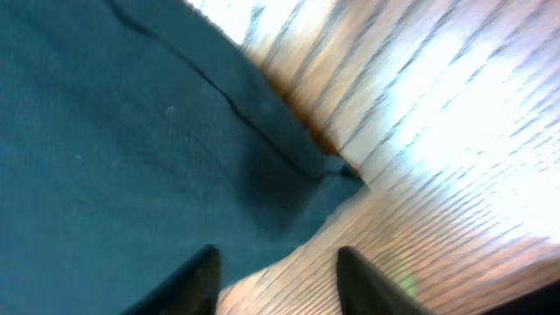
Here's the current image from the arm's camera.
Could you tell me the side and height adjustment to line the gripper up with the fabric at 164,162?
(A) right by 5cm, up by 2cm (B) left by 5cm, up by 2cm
(B) left by 5cm, up by 2cm
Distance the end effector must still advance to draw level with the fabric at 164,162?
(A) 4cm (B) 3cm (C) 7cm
(A) 4cm
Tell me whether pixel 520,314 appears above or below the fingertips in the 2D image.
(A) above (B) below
(B) below
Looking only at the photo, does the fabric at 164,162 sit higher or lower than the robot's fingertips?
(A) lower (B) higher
(B) higher
